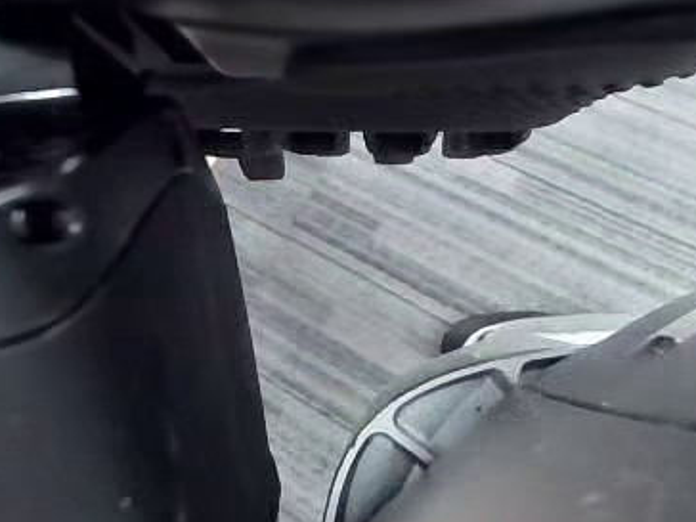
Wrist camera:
viewer distance to the point at (230,33) - 54 millimetres.
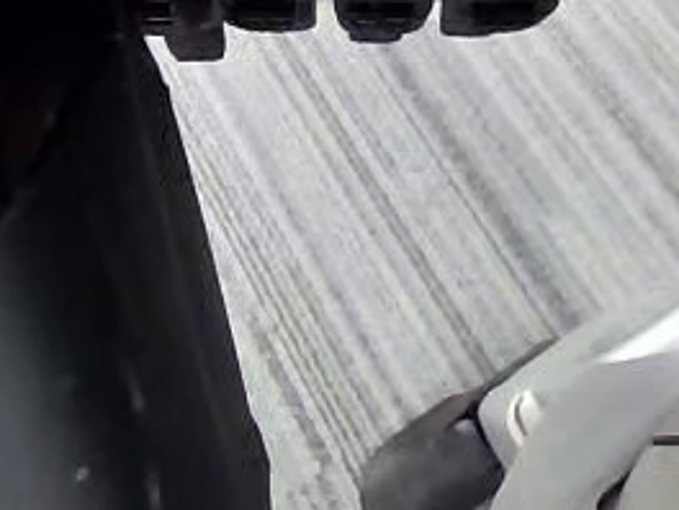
viewer distance to the point at (135,338) - 54 millimetres.
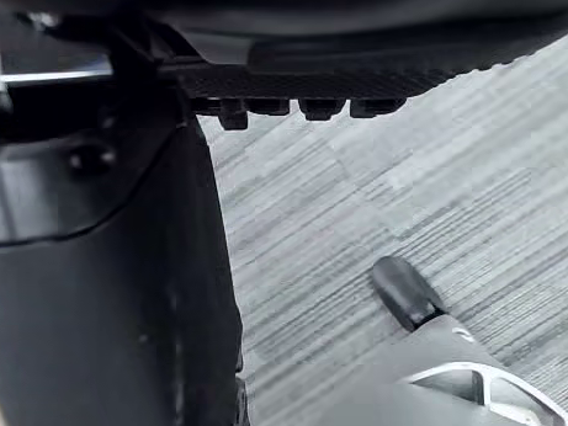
viewer distance to the point at (510,6) - 46 millimetres.
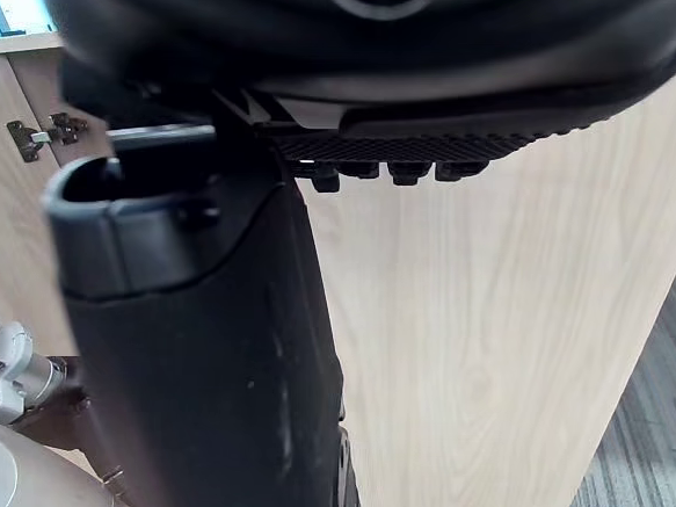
viewer distance to the point at (433,415) - 556 millimetres.
